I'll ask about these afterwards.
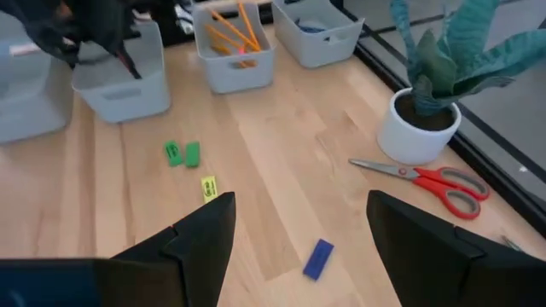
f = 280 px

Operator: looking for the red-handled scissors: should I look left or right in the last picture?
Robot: right
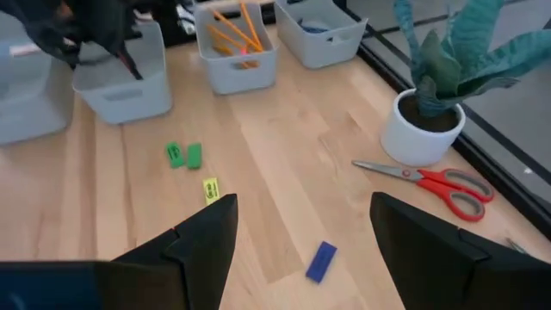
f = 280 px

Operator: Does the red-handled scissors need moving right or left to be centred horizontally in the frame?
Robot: left
